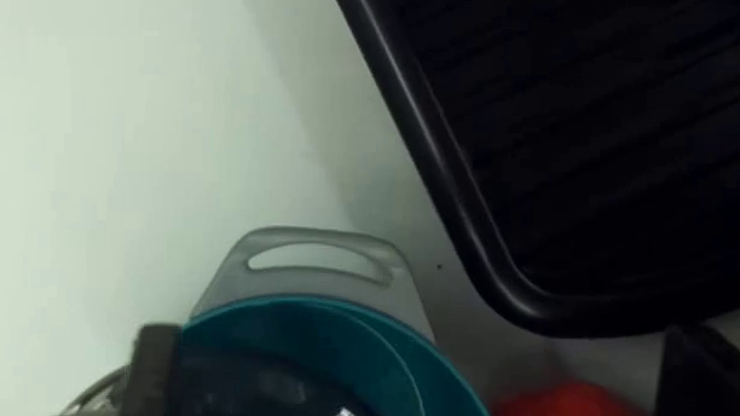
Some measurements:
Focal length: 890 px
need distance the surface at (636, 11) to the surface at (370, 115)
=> 3.7 inches.
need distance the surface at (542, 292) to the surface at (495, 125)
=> 2.4 inches.
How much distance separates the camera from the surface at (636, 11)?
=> 12.3 inches.
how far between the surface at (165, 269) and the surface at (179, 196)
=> 1.0 inches.
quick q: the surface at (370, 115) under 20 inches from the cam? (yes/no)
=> Yes.
